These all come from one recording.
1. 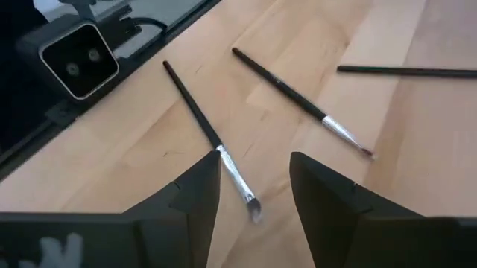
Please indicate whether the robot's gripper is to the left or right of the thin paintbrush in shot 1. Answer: Left.
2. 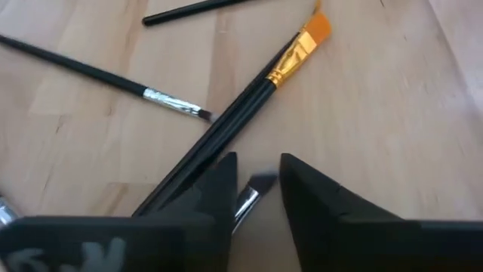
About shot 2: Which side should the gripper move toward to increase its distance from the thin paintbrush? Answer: Right.
